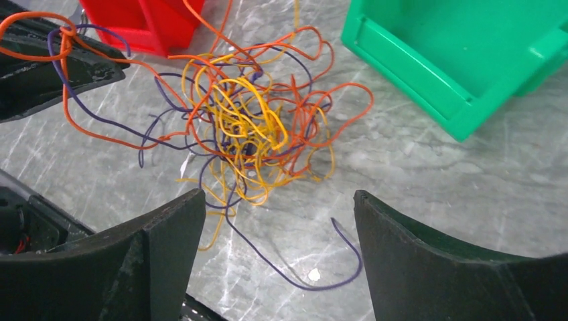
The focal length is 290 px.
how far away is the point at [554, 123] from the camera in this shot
18.9 cm.

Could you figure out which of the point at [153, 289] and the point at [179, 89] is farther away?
The point at [179, 89].

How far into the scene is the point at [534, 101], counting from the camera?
19.6 cm.

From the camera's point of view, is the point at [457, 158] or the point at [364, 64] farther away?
The point at [364, 64].

